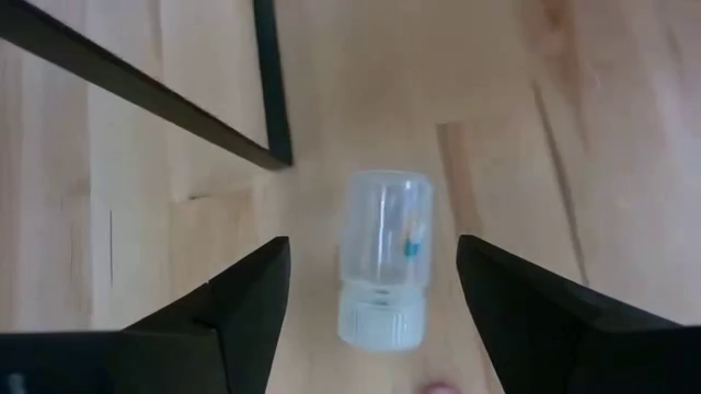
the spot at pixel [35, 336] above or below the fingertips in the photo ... below
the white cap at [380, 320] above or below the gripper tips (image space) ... below
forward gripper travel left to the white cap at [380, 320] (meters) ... 0.016
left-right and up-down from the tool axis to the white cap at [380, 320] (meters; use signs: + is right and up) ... 0.002, -0.038
